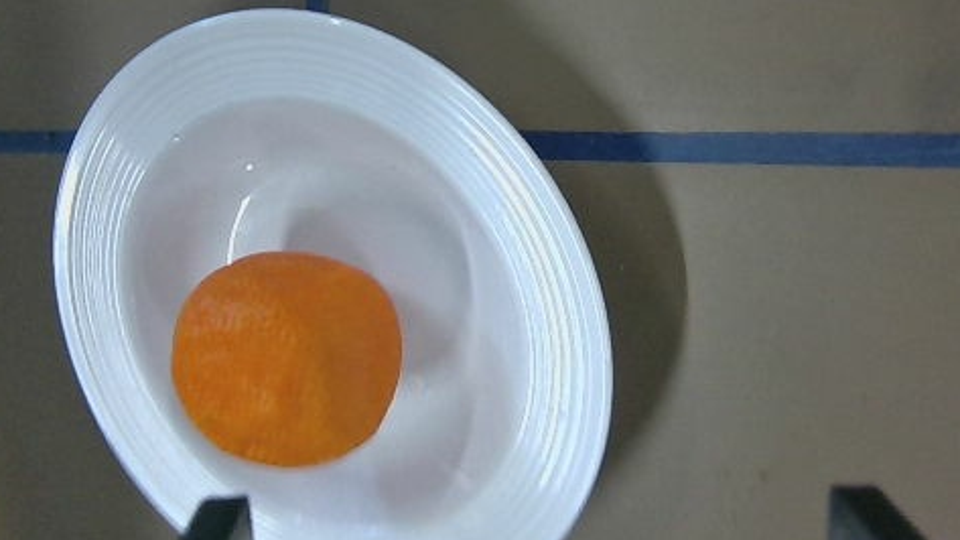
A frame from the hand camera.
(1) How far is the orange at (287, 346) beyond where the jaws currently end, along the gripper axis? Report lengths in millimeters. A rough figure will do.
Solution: 136
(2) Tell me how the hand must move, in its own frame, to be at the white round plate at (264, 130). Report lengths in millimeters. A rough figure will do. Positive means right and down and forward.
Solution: (-83, -53, 181)
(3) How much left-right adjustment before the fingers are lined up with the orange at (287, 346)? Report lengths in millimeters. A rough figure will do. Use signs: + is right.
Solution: -68
